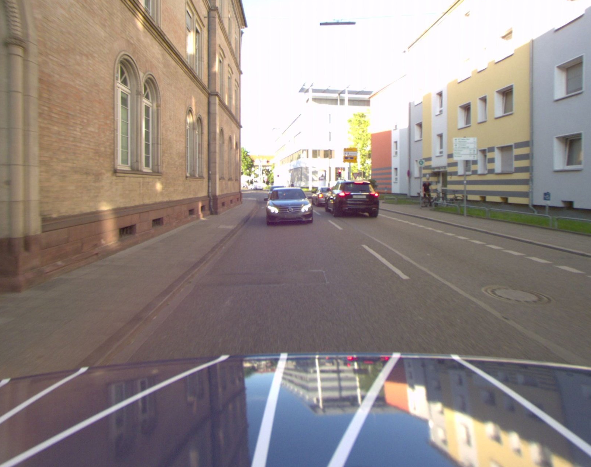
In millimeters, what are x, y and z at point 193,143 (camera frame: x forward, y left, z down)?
(13207, 4234, -3727)

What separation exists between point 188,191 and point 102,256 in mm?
6338

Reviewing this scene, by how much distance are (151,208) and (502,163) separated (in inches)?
644

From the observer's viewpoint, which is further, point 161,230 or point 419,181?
point 419,181

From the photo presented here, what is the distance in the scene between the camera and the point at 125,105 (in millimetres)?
7792

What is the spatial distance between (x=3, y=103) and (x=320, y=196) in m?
19.0

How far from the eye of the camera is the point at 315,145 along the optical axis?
69.1 m

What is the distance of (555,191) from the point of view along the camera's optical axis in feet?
43.9

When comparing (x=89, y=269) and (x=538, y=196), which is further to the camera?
(x=538, y=196)

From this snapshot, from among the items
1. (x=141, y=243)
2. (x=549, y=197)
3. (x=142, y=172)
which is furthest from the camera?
(x=549, y=197)

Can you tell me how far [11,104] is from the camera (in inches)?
162

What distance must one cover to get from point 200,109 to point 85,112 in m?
8.86

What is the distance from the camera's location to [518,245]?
9.33 metres

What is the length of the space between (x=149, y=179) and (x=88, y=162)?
281 cm

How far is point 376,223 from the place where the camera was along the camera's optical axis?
1342cm

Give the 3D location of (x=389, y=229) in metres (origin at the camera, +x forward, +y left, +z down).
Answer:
(11.93, -3.28, -0.21)

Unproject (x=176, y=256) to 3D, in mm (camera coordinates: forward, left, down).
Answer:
(7681, 2745, 490)

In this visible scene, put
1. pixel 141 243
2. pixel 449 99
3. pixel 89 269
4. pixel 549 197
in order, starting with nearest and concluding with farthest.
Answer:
pixel 89 269, pixel 141 243, pixel 549 197, pixel 449 99

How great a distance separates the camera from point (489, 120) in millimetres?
16720

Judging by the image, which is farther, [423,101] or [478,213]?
[423,101]

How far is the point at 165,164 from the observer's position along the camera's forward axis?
33.1 feet

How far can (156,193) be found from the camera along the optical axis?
31.0 ft

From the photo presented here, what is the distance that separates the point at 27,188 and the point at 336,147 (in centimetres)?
6895
